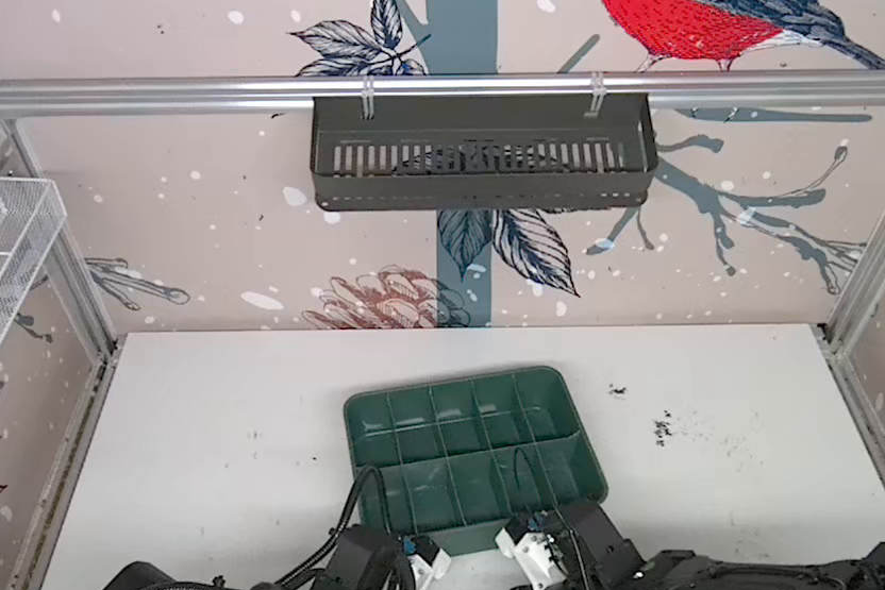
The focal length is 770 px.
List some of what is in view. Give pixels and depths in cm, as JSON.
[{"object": "horizontal aluminium frame bar", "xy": [831, 89], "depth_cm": 93.2}, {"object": "black hanging wire basket", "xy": [366, 153], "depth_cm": 95.2}]
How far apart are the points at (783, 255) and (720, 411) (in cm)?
26.3
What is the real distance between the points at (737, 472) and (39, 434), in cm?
100.9
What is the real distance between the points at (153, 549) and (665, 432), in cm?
71.7
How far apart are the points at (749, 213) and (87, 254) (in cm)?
96.9
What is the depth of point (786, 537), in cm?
99.7
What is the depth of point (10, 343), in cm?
82.0
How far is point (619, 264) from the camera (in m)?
1.182
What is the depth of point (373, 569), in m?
0.766
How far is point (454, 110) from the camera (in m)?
0.936
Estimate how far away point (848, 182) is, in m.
1.064
